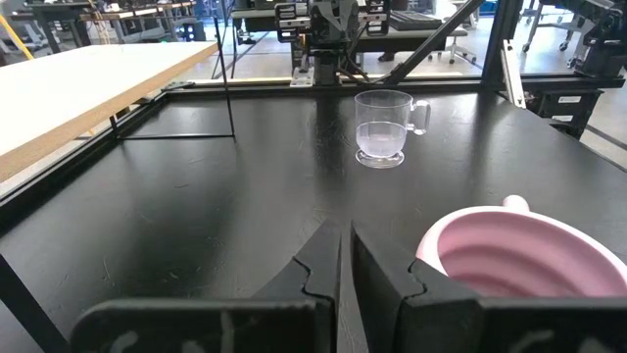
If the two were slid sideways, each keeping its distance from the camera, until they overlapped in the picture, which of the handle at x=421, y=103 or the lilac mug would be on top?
the lilac mug
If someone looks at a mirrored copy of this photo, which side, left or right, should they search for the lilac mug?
left
